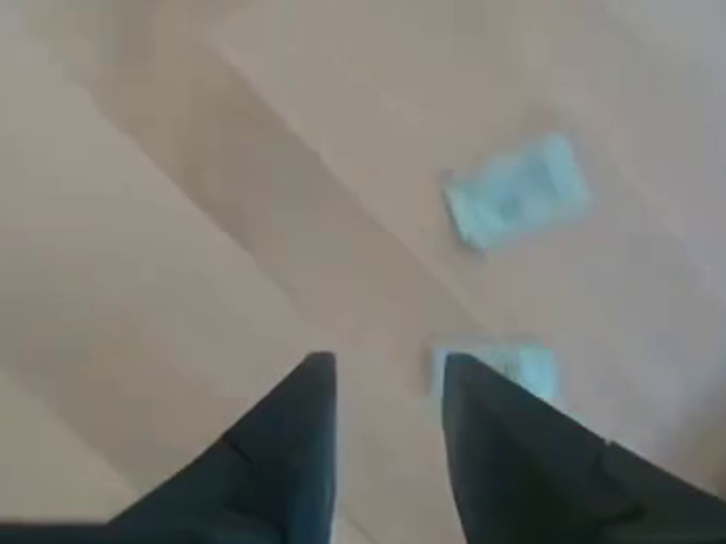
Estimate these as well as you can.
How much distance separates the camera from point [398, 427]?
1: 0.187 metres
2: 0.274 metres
2
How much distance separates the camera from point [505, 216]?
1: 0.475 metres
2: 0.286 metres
2
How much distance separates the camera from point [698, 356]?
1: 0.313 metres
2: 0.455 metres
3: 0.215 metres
1
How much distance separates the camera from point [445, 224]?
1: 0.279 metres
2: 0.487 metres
1
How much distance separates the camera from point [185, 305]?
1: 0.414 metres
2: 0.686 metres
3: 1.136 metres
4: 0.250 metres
4
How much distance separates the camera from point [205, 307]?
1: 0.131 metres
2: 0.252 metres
2
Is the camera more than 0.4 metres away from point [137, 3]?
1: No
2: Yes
1
